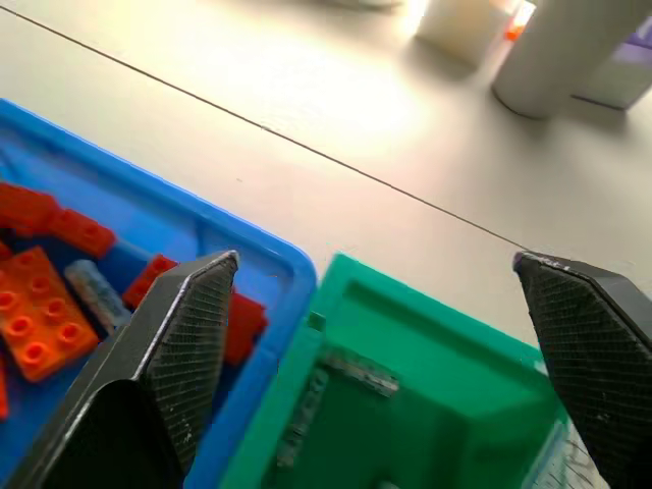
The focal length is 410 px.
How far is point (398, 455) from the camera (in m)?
0.193
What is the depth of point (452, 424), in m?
0.205
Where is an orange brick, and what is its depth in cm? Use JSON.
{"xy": [71, 226], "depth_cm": 20.6}
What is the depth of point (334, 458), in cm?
18.7
